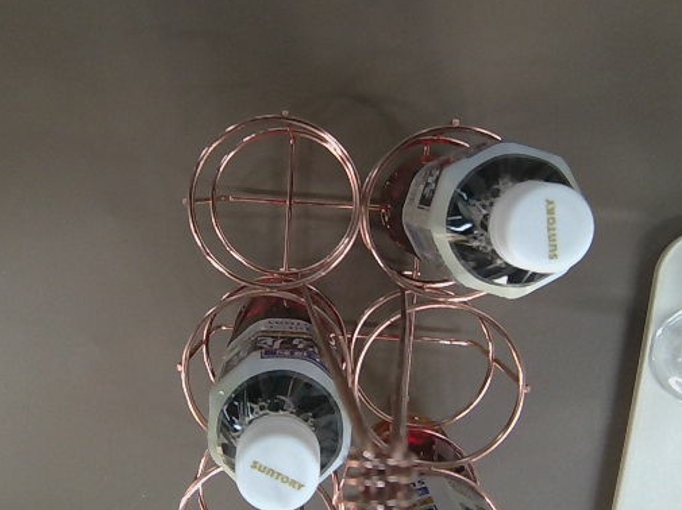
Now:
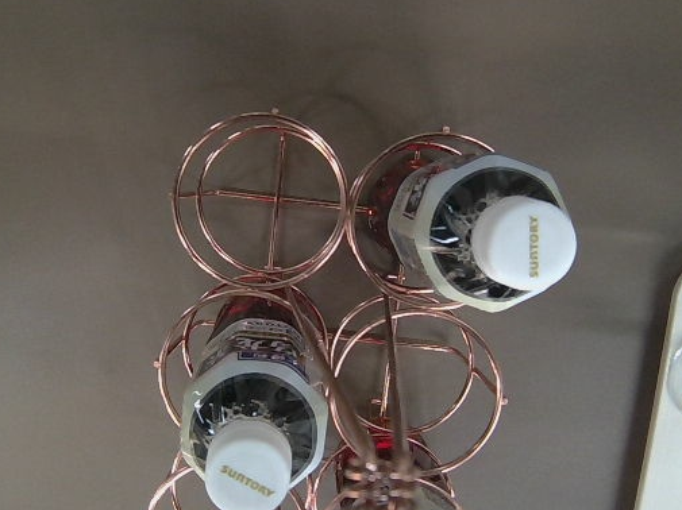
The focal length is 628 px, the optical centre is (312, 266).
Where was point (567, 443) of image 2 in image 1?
[551, 419]
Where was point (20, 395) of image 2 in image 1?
[13, 366]
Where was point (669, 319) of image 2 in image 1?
[651, 296]
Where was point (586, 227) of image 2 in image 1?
hidden
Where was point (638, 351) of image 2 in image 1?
[621, 328]
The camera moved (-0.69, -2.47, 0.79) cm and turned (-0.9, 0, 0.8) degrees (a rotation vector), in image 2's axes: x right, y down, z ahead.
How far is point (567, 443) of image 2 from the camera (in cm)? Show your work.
Same point in image 1: (551, 419)
Lens distortion: small
Corrected for the turn = (551, 419) rotated by (0.9, 0, -0.8) degrees = (552, 405)
Shift in y = 405 - 443 = -38 px
Pixels from centre = 405 - 266 = 139 px
Depth = (focal length · move down - pixels from centre · move ahead) / shift = (628 · (-2.47) - 139 · 0.79) / (-38) = (-1551.16 - 109.81) / (-38) = -1660.97 / (-38) = 43.7 cm
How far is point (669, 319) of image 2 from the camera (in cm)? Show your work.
Same point in image 1: (651, 296)
Lens distortion: small
Corrected for the turn = (651, 296) rotated by (0.9, 0, -0.8) degrees = (651, 281)
Shift in y = 281 - 319 = -38 px
Pixels from centre = 281 - 266 = 15 px
Depth = (focal length · move down - pixels from centre · move ahead) / shift = (628 · (-2.47) - 15 · 0.79) / (-38) = (-1551.16 - 11.85) / (-38) = -1563.01 / (-38) = 41.1 cm
